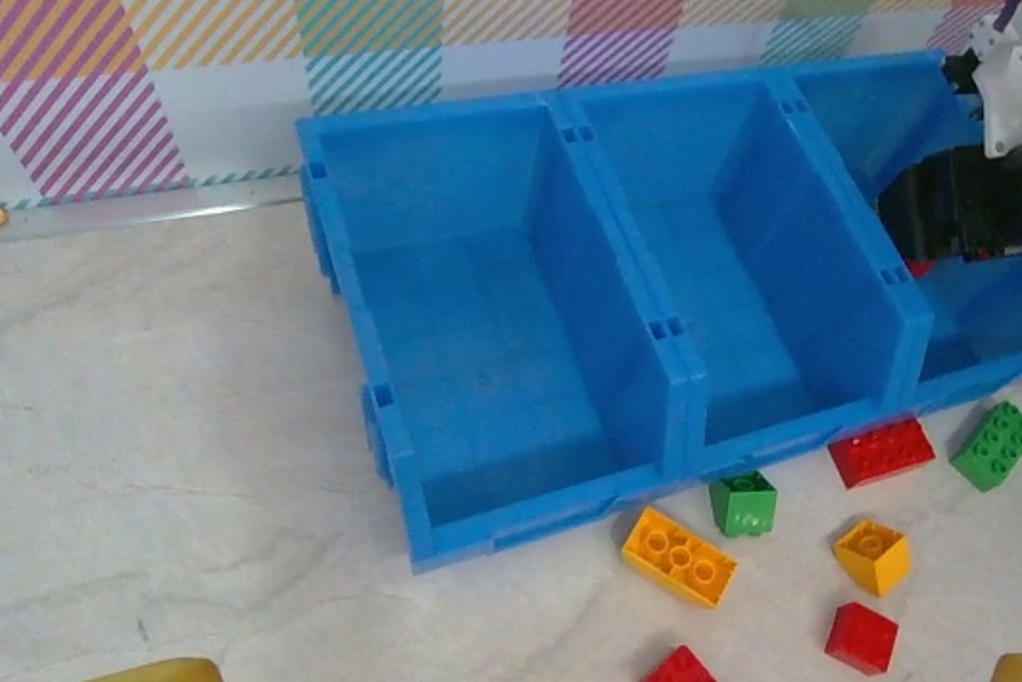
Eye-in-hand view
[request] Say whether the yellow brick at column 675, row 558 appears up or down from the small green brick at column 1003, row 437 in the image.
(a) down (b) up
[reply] a
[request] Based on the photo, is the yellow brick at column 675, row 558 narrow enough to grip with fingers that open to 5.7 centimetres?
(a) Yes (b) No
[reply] a
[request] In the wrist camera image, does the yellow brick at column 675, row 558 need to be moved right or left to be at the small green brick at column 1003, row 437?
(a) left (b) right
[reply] b
